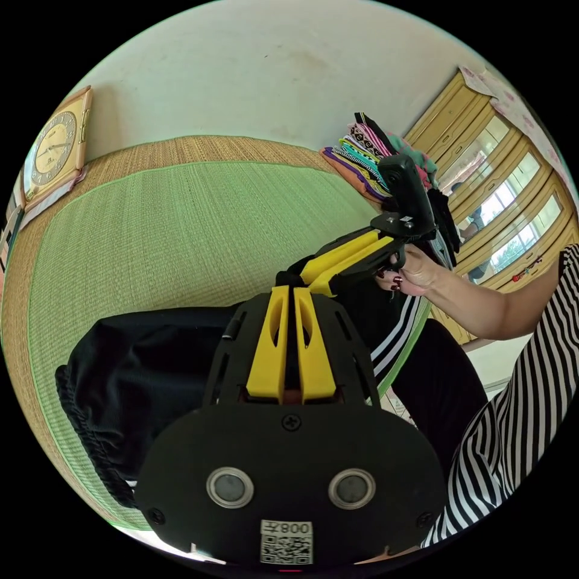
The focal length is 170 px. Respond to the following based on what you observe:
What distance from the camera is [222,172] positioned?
46.8 centimetres

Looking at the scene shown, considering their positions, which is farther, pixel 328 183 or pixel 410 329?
pixel 328 183

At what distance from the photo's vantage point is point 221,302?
1.007ft

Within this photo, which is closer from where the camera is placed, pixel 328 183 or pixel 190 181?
pixel 190 181

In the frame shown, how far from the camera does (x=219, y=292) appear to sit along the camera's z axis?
31.4 cm

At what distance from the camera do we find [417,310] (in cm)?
53.6

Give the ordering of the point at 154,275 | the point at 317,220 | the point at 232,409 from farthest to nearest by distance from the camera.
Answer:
1. the point at 317,220
2. the point at 154,275
3. the point at 232,409

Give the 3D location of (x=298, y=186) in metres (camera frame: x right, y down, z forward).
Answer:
(0.021, -0.447, 0.617)

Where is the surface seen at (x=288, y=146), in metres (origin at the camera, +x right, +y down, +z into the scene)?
(-0.030, -0.936, 0.828)

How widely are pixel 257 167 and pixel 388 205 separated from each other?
73.1cm

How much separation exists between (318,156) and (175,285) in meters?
1.225

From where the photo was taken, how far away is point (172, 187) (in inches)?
14.13

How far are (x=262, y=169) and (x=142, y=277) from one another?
1.948 feet

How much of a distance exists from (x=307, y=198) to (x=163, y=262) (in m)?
0.548

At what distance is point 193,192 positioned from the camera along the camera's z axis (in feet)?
1.251

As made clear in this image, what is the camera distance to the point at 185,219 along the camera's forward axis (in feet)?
1.111

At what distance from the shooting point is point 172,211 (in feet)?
1.085

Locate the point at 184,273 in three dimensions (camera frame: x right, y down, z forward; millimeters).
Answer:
(-215, -41, 293)

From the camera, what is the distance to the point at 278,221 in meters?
0.471

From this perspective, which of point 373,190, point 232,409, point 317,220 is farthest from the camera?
point 373,190

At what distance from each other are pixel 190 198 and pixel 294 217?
31.7 centimetres

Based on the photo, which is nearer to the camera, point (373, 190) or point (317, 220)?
point (317, 220)

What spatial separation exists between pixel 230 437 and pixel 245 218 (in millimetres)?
468
